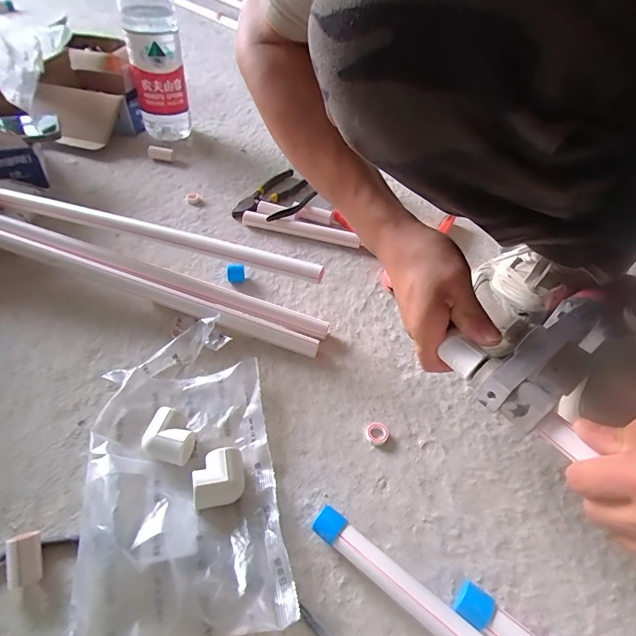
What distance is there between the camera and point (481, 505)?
35.3 cm

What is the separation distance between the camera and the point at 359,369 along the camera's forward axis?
0.440 meters

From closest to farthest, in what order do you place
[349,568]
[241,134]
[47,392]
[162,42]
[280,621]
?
[280,621], [349,568], [47,392], [162,42], [241,134]

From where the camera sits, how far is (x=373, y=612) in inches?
11.69

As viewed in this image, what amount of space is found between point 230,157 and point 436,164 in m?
0.588

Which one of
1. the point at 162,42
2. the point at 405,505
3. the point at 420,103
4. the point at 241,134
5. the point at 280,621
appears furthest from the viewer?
the point at 241,134

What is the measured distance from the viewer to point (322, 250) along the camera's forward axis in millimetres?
576

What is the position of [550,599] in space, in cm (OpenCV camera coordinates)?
(17.8, 21.6, 31.0)

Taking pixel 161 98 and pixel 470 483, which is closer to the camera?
pixel 470 483

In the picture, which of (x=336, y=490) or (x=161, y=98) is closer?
(x=336, y=490)

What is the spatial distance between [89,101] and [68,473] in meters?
0.624

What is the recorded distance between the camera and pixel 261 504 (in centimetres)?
33.3

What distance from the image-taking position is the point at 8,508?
32.7 cm

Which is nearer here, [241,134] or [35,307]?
[35,307]

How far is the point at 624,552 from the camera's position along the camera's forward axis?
1.094 ft

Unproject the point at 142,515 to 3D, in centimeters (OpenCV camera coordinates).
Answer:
(-13.9, 15.6, 31.9)

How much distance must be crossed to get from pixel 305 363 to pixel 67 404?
236 millimetres

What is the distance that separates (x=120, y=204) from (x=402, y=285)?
494 mm

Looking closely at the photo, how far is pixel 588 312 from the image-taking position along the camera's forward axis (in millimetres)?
373

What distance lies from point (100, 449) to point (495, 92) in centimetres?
37.2

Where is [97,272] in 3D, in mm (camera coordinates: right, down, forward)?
(-254, -53, 466)

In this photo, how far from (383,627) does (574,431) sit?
7.71 inches

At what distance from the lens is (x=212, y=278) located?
1.720 ft
